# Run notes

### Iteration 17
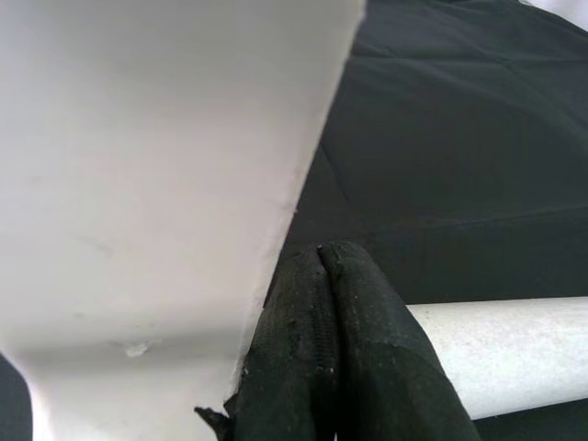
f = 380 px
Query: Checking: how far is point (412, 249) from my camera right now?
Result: Around 25.4 cm.
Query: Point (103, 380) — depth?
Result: Around 8.4 cm.

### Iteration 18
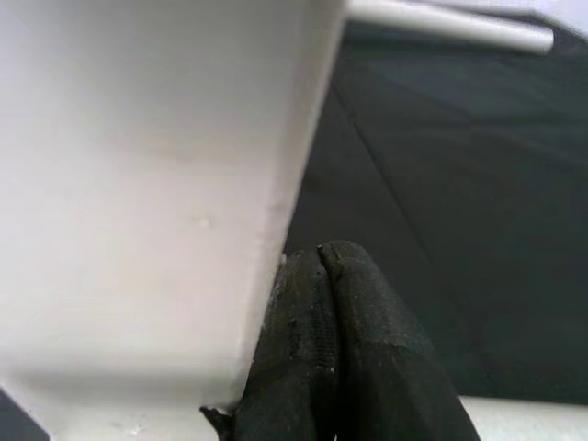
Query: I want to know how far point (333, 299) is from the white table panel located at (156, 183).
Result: Around 4.1 cm.
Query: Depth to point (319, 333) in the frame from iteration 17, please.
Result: Around 6.2 cm.
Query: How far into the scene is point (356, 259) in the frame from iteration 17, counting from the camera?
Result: Around 8.1 cm.
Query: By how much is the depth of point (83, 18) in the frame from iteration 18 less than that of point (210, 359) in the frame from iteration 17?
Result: 3.5 cm.
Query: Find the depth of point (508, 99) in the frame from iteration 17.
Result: Around 44.9 cm.
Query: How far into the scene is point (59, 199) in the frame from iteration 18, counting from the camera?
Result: Around 4.7 cm.
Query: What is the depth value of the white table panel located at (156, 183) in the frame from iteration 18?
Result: Around 4.7 cm.
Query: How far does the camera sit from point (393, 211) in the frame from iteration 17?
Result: Around 27.7 cm.
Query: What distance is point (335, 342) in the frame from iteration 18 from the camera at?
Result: Around 6.5 cm.
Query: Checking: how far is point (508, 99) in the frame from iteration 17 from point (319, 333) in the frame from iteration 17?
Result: Around 48.9 cm.
